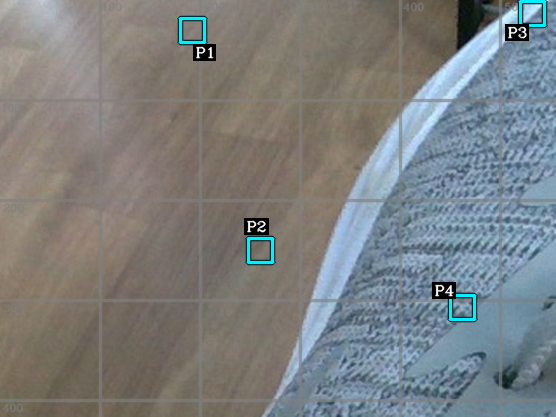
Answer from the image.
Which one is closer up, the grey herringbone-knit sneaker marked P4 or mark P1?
grey herringbone-knit sneaker marked P4

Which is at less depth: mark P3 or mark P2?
mark P3

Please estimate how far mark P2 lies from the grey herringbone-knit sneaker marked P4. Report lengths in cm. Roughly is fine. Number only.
61

